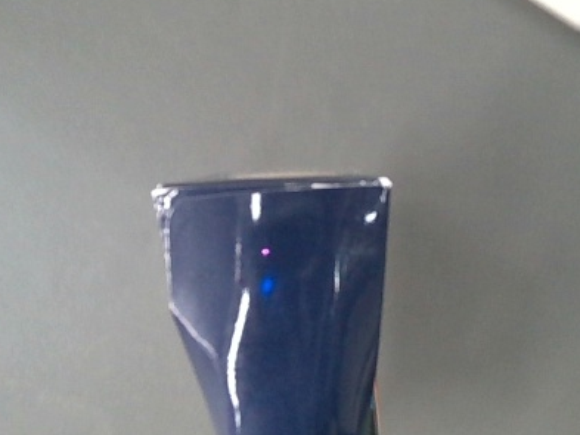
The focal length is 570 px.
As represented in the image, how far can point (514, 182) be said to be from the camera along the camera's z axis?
1.156ft

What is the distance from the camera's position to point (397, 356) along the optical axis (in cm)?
35.0

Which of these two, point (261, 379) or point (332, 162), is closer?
point (261, 379)

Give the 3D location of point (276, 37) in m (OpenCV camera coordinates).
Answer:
(-0.007, -0.111, 0.360)

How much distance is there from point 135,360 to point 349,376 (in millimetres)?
281

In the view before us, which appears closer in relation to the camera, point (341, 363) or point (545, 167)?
point (341, 363)

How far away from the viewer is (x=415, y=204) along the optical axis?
1.160ft

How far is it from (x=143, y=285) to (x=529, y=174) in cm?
25.0

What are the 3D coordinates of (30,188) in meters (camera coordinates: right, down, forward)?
(-0.155, -0.017, 0.360)

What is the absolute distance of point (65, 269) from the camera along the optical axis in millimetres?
357

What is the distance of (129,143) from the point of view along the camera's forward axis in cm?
36.0

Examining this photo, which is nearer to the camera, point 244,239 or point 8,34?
point 244,239

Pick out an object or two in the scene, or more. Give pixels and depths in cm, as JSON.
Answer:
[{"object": "navy panel", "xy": [281, 356], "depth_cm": 9.8}]

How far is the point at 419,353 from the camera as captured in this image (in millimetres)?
349

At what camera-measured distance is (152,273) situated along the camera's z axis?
35.6cm

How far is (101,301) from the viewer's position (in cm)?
35.6

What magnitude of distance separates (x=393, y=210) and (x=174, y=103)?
0.488 ft

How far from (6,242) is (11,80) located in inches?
3.84
